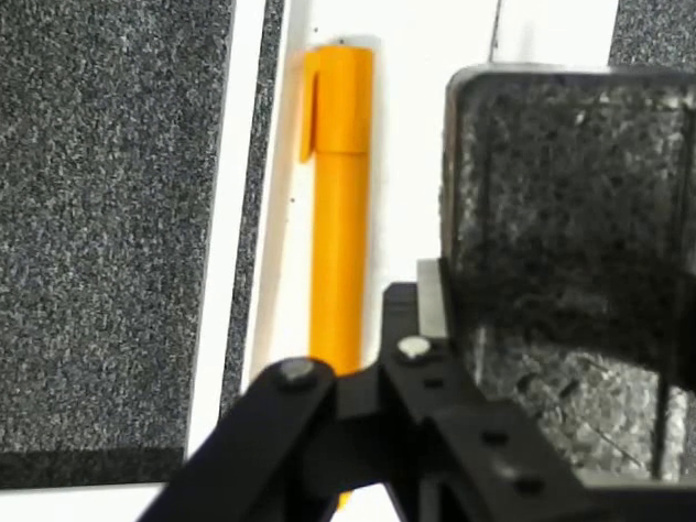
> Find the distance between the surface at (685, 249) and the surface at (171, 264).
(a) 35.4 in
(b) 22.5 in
(a) 35.4 in
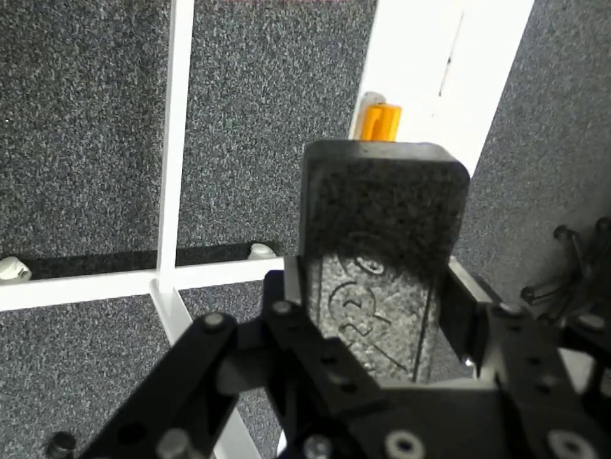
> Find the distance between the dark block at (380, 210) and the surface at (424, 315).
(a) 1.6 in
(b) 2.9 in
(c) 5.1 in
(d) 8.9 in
(a) 1.6 in
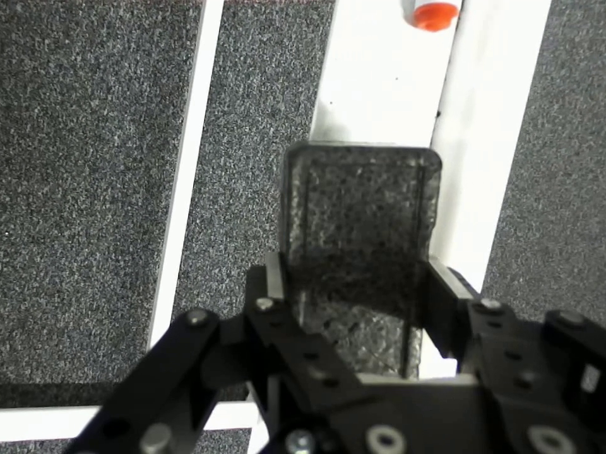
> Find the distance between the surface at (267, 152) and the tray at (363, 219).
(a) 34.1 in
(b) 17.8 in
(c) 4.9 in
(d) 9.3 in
(a) 34.1 in
